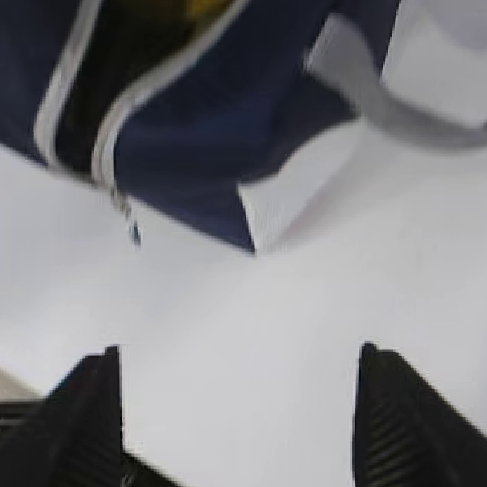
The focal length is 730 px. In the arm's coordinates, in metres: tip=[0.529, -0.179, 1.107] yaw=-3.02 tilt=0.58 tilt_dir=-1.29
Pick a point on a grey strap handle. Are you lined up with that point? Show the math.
Grey strap handle: pixel (339, 60)
Where the gripper would land: (277, 365)
Offset right in the image: about 0.025 m
Offset up in the image: about 0.094 m
Image right, in the arm's axes = (cos(yaw), sin(yaw)) = (cos(-3.02), sin(-3.02)) = (-0.993, -0.121)
Image up, in the arm's axes = (-sin(yaw), cos(yaw)) = (0.121, -0.993)
Move = offset right * image right + offset up * image up = 0.025 * (-0.993, -0.121) + 0.094 * (0.121, -0.993) = (-0.013, -0.096) m
New position = tip + move = (0.529, -0.179) + (-0.013, -0.096) = (0.516, -0.275) m
Length of the move = sqrt((-0.013)^2 + (-0.096)^2) = 0.097 m
Lined up (within 0.02 m)? 0.097 >= 0.02, so no
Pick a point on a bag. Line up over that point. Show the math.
Bag: pixel (230, 55)
Where the gripper would land: (277, 365)
Offset right in the image: about -0.008 m
Offset up in the image: about 0.099 m
Image right, in the arm's axes = (cos(yaw), sin(yaw)) = (cos(-3.02), sin(-3.02)) = (-0.993, -0.121)
Image up, in the arm's axes = (-sin(yaw), cos(yaw)) = (0.121, -0.993)
Move = offset right * image right + offset up * image up = -0.008 * (-0.993, -0.121) + 0.099 * (0.121, -0.993) = (0.020, -0.097) m
New position = tip + move = (0.529, -0.179) + (0.020, -0.097) = (0.549, -0.276) m
Length of the move = sqrt(0.020^2 + (-0.097)^2) = 0.099 m
Lined up to begin with (within 0.02 m)? 0.099 >= 0.02, so no
